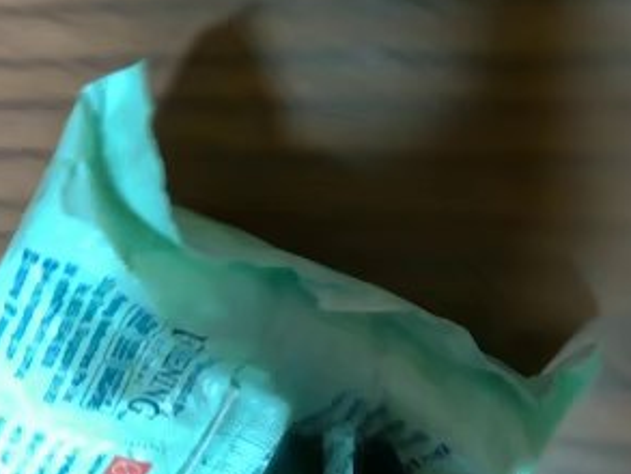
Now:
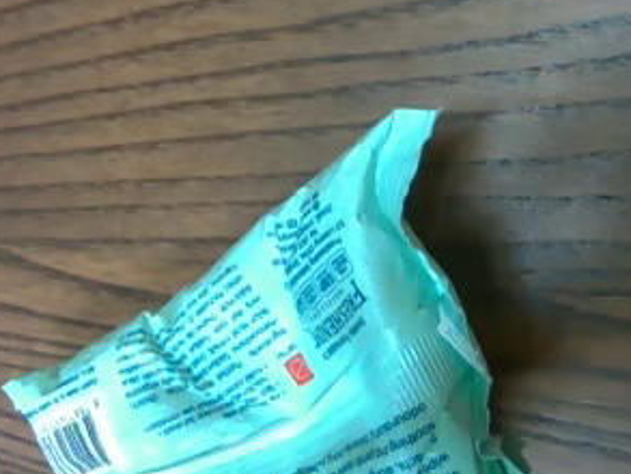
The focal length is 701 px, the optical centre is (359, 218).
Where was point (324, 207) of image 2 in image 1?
moved
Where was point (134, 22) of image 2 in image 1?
out of view
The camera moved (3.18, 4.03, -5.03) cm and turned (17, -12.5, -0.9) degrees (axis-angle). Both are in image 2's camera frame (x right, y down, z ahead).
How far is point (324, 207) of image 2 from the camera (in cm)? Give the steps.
Match in image 1: it moved, so can't triangulate
Depth by eye ≈ 11.5 cm
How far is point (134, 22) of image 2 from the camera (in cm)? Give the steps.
Match in image 1: out of view, so can't triangulate
Depth by eye ≈ 16.3 cm
